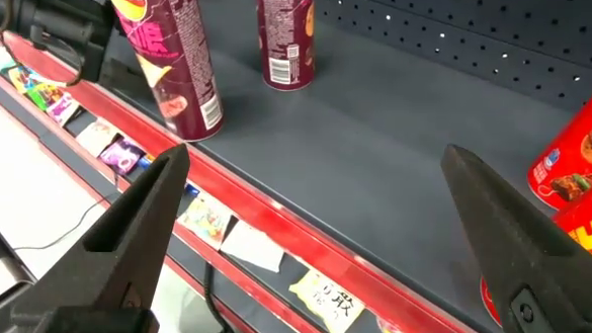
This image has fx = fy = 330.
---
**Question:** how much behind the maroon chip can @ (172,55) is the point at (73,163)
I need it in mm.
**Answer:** 1156 millimeters.

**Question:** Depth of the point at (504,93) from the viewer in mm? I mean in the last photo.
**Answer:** Roughly 412 millimeters.

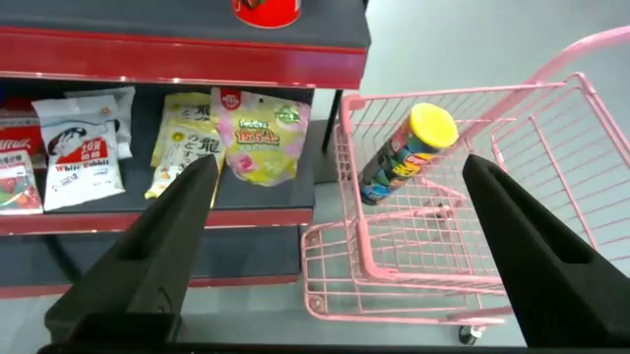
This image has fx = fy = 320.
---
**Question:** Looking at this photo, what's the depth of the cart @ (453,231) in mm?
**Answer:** Depth: 1189 millimeters.

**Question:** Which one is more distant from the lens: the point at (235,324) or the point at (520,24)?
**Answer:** the point at (520,24)

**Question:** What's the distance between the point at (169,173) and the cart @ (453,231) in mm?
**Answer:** It's about 988 millimeters.

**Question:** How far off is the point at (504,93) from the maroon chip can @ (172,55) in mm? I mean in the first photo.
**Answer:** About 383 millimeters.

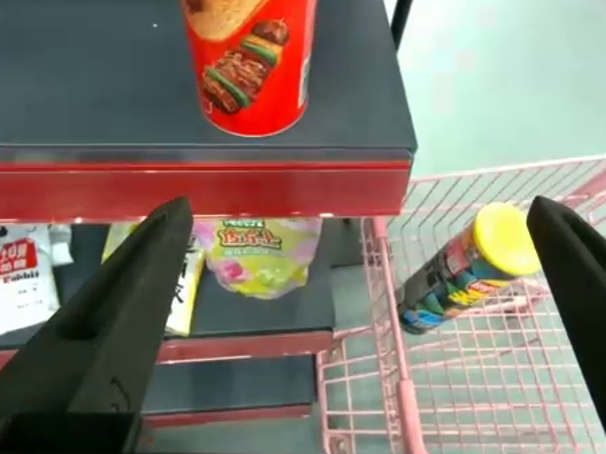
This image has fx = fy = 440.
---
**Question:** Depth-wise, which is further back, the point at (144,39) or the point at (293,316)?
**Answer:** That would be the point at (293,316).

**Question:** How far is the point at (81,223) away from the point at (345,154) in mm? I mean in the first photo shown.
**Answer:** Around 1368 millimeters.

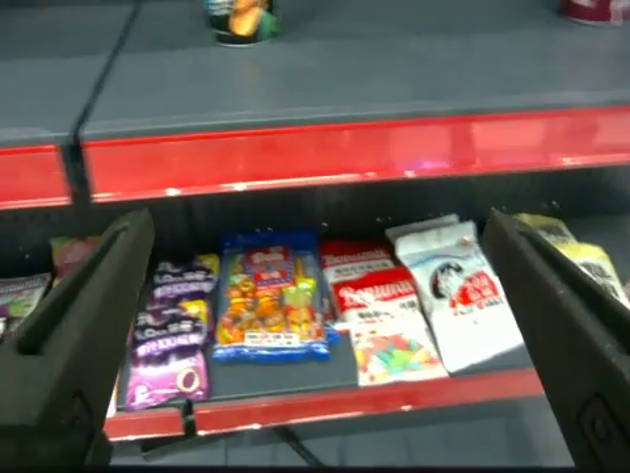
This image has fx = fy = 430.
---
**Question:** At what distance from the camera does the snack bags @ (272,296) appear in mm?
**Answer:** The depth is 647 millimeters.

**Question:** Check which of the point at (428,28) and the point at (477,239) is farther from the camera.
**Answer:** The point at (477,239) is the more distant one.

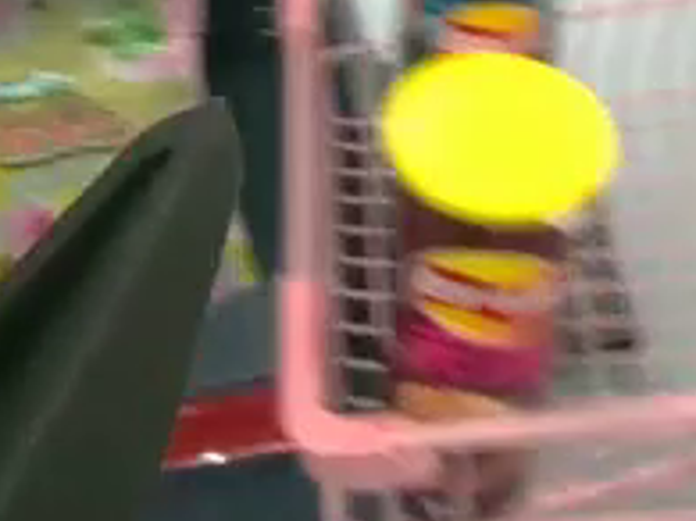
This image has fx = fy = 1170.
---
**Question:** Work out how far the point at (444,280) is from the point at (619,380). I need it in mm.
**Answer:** About 957 millimeters.

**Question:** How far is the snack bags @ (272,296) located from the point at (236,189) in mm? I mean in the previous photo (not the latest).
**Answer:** I get 379 millimeters.

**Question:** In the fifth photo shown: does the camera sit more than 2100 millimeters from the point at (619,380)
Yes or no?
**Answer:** no

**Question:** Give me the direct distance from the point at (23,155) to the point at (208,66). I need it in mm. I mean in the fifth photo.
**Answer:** Around 222 millimeters, point to point.

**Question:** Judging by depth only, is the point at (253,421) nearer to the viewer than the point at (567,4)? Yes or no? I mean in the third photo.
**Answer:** yes

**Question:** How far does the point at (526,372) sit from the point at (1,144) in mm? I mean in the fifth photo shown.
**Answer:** I'd say 373 millimeters.

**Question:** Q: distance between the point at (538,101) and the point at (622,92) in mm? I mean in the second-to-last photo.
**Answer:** Roughly 64 millimeters in a straight line.

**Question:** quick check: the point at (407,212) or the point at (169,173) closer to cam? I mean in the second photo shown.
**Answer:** The nearer one is the point at (169,173).

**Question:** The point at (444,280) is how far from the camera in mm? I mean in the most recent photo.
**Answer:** The depth is 373 millimeters.

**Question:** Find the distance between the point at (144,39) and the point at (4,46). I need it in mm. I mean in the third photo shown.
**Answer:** roughly 85 millimeters

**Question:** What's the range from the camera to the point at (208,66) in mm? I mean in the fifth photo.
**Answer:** 870 millimeters or so.

